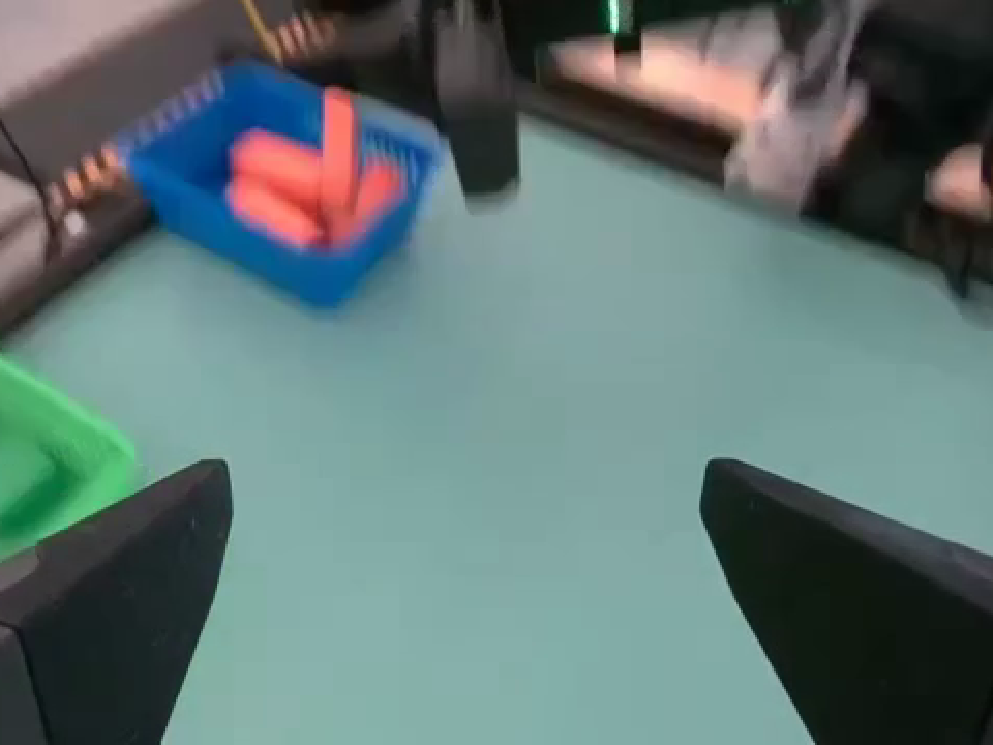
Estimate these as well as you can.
**What is the depth gap between the gripper fingertips and the blue bin at column 249, row 96, along the approach direction only? In metres, please. Format: JSON**
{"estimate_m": 0.370}

**From what the wrist cam shows, up or down to be dead-on the blue bin at column 249, row 96? Format: JSON**
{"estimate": "up"}

**Sideways distance, fingertips to the blue bin at column 249, row 96? In metres, please. Format: JSON Positive means left.**
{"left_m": 0.112}

